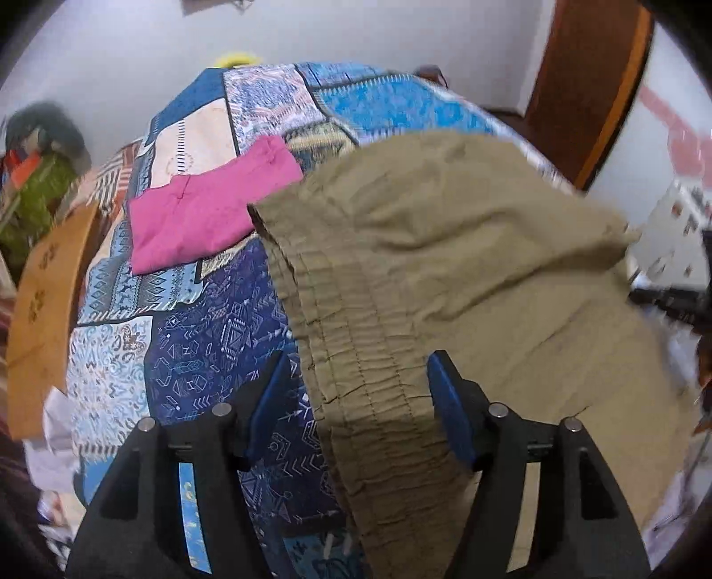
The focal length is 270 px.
Q: What's the distance from my viewpoint to the spot at (232, 225), in centimeters?
A: 29.7
Q: I want to know how far the spot at (383, 261) is from the camera. Report lengths in centimeters.
A: 15.5
Q: I need to know: is the spot at (263, 180) over 20 centimeters from the camera?
A: Yes
Q: Give me the range from the camera to the spot at (147, 246). Report lengths in centimeters.
A: 28.6
Q: Which is the more distant of the spot at (510, 131) and the spot at (553, 310)?
A: spot at (510, 131)
Q: What's the 3D distance the spot at (263, 180) to the spot at (553, 310), in centimeters?
A: 33.1
Q: How far are the spot at (198, 368) and the spot at (383, 261) from each other, in centimeters?
A: 17.8
